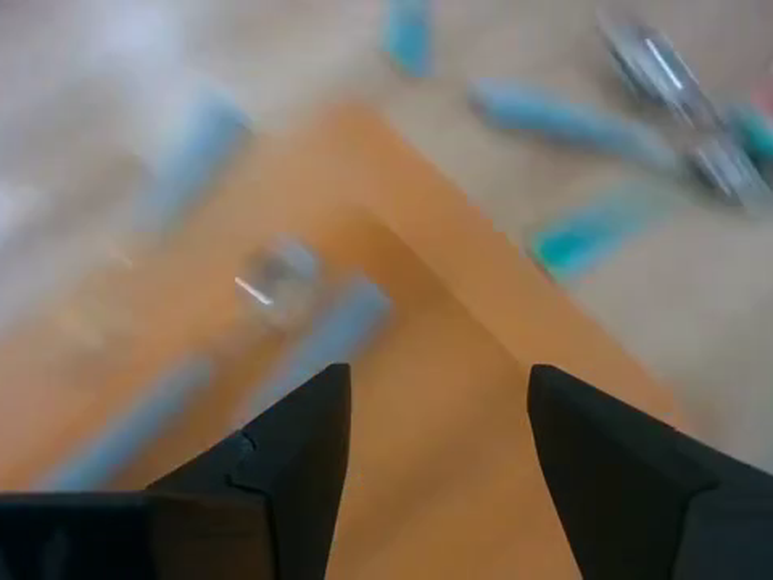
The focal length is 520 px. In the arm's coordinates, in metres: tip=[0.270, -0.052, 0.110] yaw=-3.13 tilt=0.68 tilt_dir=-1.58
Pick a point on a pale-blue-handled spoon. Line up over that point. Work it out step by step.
Pale-blue-handled spoon: at (340, 327)
Spot straight below the gripper: (413, 431)
Gap right in the picture ≈ -0.033 m
Gap up in the picture ≈ 0.046 m
Picture right, in the arm's axes = (cos(yaw), sin(yaw)) = (cos(-3.13), sin(-3.13)) = (-1.000, -0.012)
Picture up, in the arm's axes = (-sin(yaw), cos(yaw)) = (0.012, -1.000)
Move = gap right * picture right + gap up * picture up = -0.033 * (-1.000, -0.012) + 0.046 * (0.012, -1.000) = (0.034, -0.046) m
New position = tip + move = (0.270, -0.052) + (0.034, -0.046) = (0.304, -0.098) m
Distance to move = sqrt(0.034^2 + (-0.046)^2) = 0.057 m
Lined up before the move (within 0.02 m)? 0.057 >= 0.02, so no
